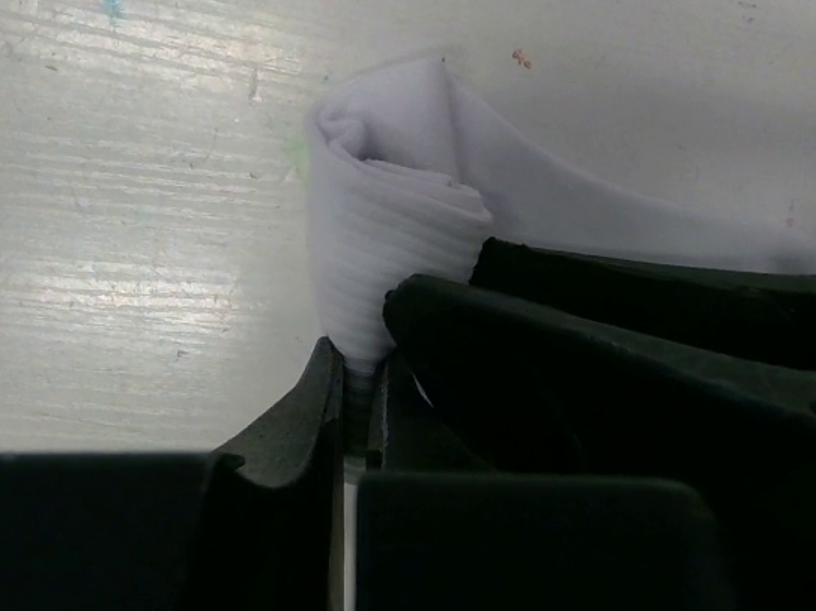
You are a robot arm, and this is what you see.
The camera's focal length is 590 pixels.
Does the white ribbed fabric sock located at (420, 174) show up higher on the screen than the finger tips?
Yes.

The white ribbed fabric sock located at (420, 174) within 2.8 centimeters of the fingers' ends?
No.

